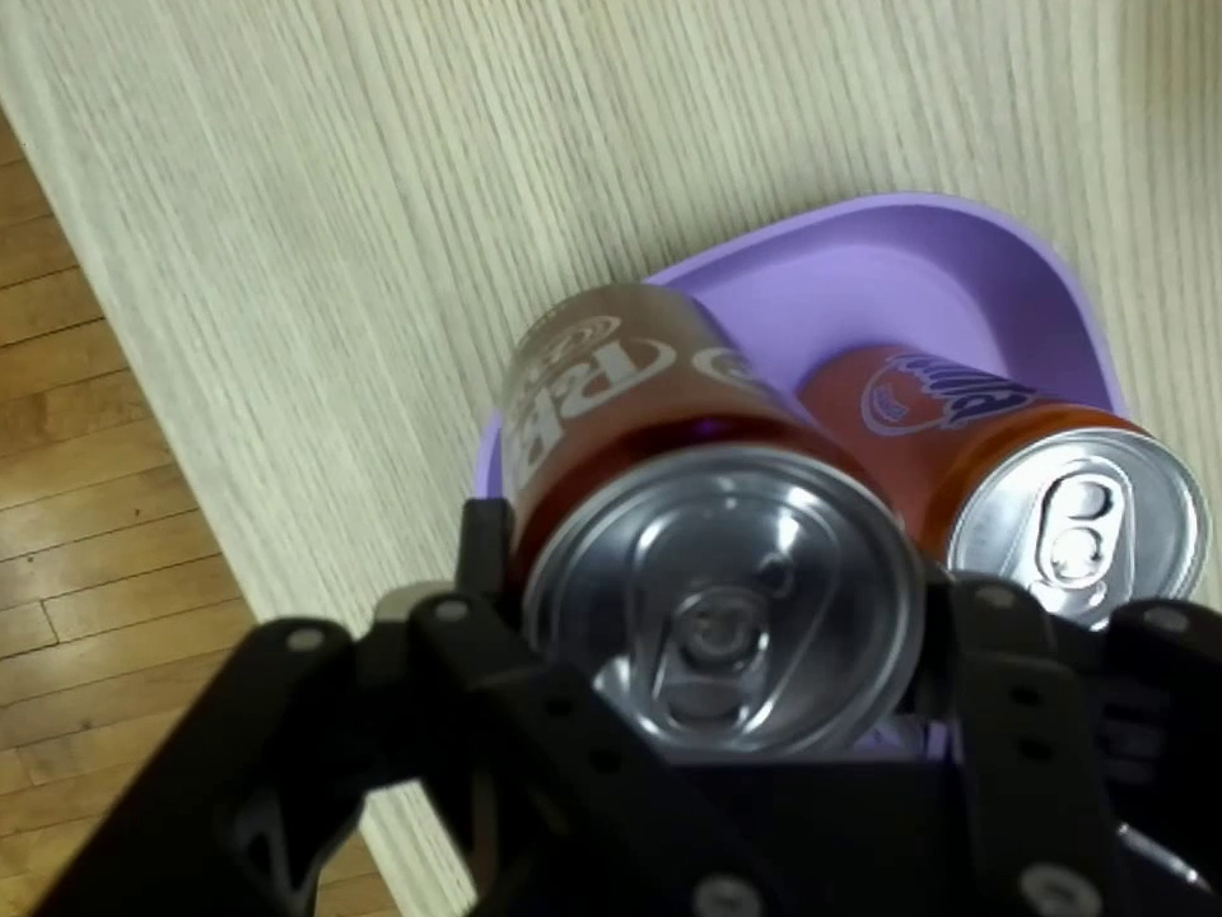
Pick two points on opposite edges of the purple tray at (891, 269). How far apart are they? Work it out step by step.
Physical size ≈ 12.2 cm
Edges: (651, 277), (1090, 309)
Size in the image = √((1090 − 651)² + (309 − 277)²) = 440 px
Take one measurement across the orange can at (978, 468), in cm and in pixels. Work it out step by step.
Physical size ≈ 11.3 cm
Edges: (799, 392), (1202, 564)
Size in the image = √((1202 − 799)² + (564 − 392)²) = 438 px
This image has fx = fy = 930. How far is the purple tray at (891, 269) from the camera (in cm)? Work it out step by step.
Distance = focal length × physical size ÷ size in the image = 930 × 12.2 ÷ 440 = 25.8 cm
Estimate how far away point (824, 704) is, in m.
0.134
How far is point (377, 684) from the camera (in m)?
0.117
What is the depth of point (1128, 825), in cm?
11.7
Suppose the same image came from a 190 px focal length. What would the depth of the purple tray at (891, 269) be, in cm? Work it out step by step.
Distance = focal length × physical size ÷ size in the image = 190 × 12.2 ÷ 440 = 5.3 cm
